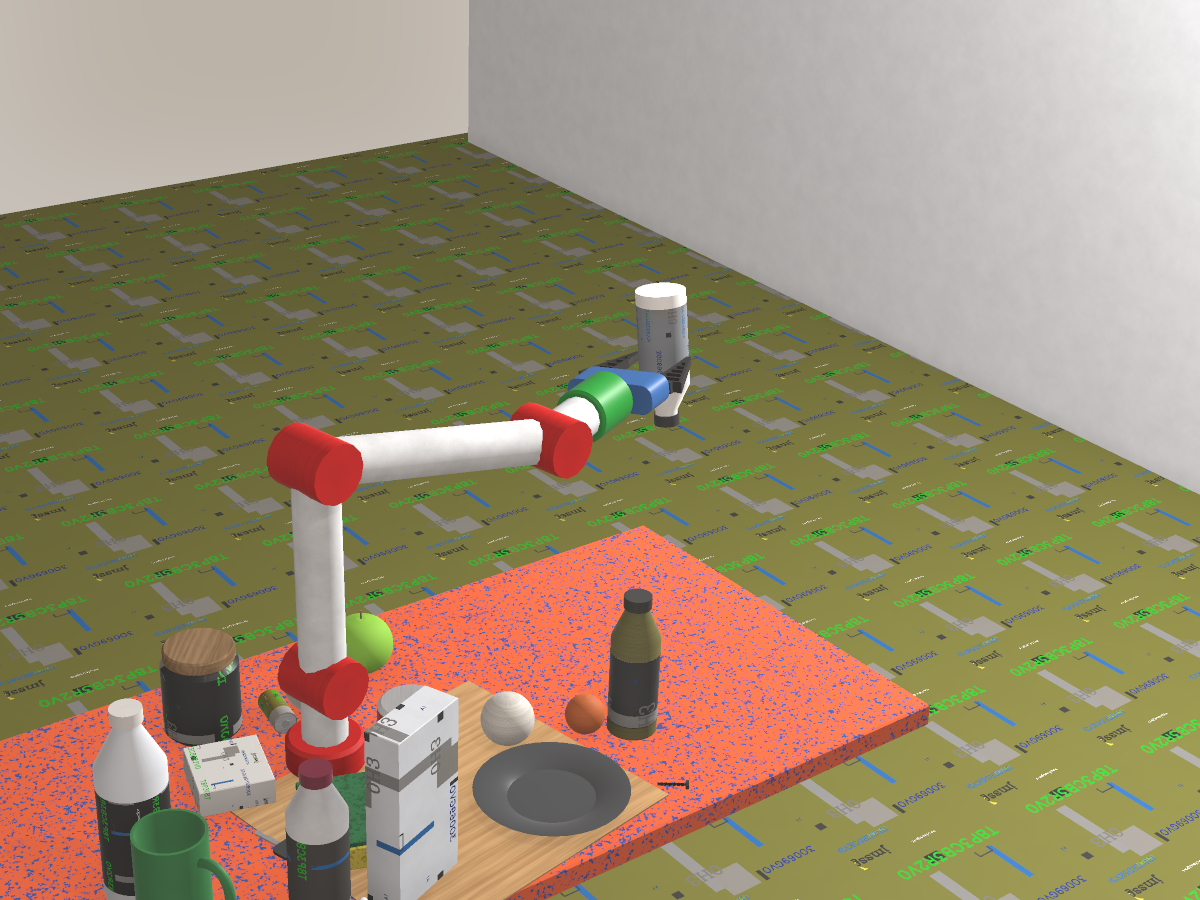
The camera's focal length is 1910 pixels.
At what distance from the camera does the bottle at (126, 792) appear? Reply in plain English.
Depth: 1.70 metres.

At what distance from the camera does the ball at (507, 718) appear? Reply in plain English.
Depth: 1.98 metres.

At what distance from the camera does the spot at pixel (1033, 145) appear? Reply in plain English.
Depth: 4.85 metres.

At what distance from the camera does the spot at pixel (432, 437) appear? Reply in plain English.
Depth: 1.88 metres.

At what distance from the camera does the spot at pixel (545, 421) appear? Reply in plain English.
Depth: 1.96 metres.

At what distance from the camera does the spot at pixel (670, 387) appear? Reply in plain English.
Depth: 2.11 metres.

